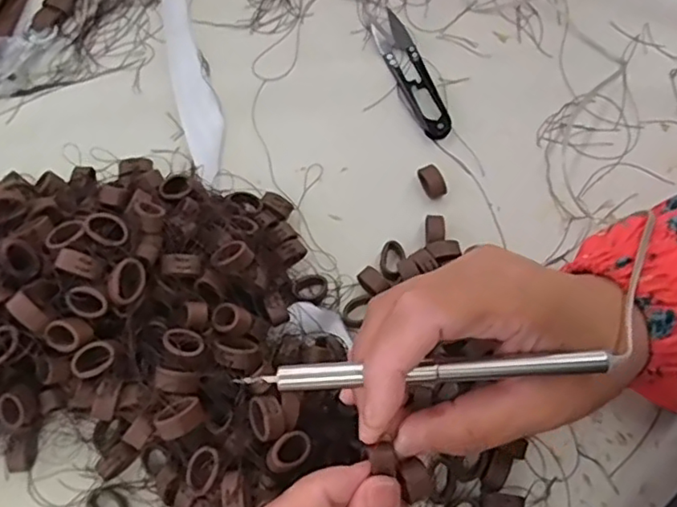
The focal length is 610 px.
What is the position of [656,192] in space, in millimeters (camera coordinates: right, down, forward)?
(192, -37, 368)

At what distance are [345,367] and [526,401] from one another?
7.0 cm

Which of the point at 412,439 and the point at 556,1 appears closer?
the point at 412,439

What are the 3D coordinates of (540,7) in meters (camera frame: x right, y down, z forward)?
(0.139, -0.169, 0.417)

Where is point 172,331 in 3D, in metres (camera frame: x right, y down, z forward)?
(-0.079, 0.037, 0.289)

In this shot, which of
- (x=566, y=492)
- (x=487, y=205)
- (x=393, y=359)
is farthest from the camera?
(x=487, y=205)

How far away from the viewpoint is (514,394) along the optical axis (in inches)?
9.12

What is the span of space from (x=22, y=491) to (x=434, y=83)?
1.090 ft

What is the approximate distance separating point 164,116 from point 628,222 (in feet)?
0.910

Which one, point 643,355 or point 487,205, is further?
point 487,205

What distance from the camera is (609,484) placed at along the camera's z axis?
12.04 inches

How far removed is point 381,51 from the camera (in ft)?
1.325

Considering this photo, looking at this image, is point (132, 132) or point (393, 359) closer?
point (393, 359)

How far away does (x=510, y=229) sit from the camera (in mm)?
364

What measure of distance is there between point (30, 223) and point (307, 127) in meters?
0.173

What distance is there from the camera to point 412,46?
401 mm

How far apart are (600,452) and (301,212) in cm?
20.9

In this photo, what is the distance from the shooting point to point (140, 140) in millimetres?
383

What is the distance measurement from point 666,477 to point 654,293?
11.3 centimetres

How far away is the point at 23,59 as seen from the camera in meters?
0.393

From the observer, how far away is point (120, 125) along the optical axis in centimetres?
38.5

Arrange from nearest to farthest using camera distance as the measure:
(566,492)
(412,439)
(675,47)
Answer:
1. (412,439)
2. (566,492)
3. (675,47)

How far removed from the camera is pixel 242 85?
0.393 meters
